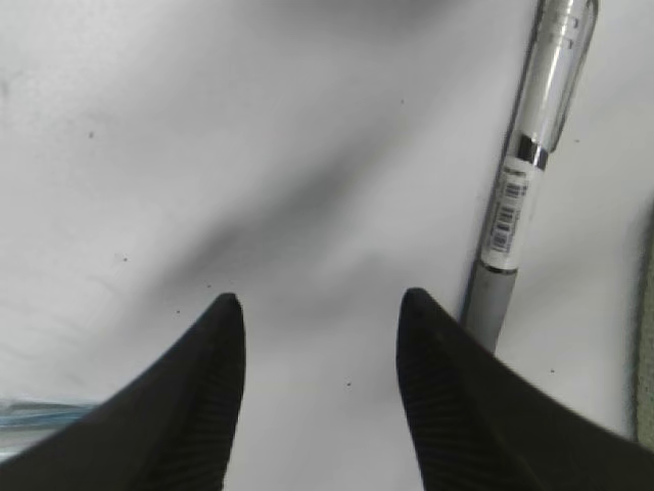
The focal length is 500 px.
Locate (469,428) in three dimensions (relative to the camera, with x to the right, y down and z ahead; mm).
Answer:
(20, 29, 73)

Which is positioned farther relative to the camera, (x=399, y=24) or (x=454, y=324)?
(x=399, y=24)

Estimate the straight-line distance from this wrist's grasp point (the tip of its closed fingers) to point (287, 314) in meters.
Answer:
0.031

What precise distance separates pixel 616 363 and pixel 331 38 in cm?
15.4

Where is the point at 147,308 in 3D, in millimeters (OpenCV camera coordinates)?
(-51, 23, 142)

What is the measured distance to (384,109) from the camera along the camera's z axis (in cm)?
12.9

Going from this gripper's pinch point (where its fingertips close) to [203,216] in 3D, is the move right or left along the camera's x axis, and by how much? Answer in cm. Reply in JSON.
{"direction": "left", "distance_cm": 3.2}

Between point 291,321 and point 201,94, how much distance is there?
70 mm

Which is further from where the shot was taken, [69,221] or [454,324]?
[69,221]

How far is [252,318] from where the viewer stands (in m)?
0.149

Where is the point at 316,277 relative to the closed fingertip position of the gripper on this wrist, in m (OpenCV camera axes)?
(-0.003, -0.010, 0.026)

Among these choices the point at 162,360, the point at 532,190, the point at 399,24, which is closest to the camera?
the point at 162,360

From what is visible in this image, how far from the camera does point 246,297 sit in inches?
5.72

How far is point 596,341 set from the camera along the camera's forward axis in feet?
0.583

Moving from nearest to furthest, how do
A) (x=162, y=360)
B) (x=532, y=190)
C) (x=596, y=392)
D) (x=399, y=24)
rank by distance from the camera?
1. (x=162, y=360)
2. (x=399, y=24)
3. (x=532, y=190)
4. (x=596, y=392)

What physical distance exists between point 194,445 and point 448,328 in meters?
0.051

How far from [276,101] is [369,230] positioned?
4.5 cm

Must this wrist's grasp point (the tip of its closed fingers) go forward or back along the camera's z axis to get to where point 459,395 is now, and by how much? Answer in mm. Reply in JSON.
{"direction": "back", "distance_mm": 42}

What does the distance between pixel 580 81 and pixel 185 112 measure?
0.107m

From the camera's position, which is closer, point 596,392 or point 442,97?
point 442,97

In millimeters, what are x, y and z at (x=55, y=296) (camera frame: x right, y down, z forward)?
(-73, 19, 136)

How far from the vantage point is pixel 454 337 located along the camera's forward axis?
95 millimetres

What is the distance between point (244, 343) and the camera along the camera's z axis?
118mm

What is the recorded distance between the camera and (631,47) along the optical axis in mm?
138

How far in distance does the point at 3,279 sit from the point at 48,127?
44 millimetres

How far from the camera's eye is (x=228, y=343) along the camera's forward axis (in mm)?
100

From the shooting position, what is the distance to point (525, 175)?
14.2 cm
